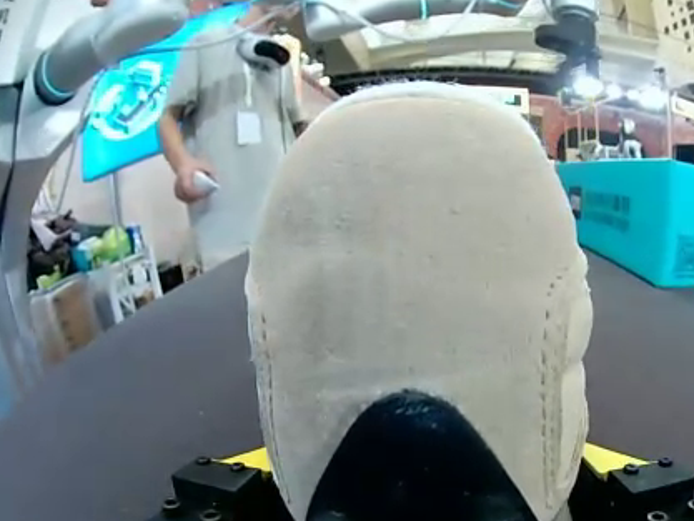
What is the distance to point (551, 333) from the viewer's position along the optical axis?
0.164 ft

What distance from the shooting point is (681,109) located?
3.346m

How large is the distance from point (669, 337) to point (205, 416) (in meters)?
0.314

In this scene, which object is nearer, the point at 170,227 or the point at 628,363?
the point at 628,363

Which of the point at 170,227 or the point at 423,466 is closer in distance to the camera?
the point at 423,466

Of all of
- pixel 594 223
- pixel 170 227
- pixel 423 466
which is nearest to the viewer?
pixel 423 466

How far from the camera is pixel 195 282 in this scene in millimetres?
538

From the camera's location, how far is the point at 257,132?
94.9 centimetres

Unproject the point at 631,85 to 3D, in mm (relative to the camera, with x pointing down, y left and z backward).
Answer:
(-3281, -4385, -3924)

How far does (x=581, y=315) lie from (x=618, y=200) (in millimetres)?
423

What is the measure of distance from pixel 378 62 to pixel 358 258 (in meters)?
7.338

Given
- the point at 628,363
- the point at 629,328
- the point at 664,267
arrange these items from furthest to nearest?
the point at 664,267 > the point at 629,328 > the point at 628,363

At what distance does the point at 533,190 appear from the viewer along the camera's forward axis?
5.1 centimetres

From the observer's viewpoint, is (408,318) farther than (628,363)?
No

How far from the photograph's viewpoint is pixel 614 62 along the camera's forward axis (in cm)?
399.2

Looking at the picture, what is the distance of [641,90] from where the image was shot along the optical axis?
12.519 feet

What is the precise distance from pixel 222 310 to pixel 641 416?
0.375 meters

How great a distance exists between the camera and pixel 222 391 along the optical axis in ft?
0.656

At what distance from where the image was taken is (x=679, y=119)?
340.9cm

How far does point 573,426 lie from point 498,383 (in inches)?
0.88

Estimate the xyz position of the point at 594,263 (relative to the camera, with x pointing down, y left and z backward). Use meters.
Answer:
(-0.006, -0.309, -0.364)

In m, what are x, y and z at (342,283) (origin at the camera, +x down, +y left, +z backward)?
(0.004, 0.001, -0.057)

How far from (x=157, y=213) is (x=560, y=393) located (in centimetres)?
322.9
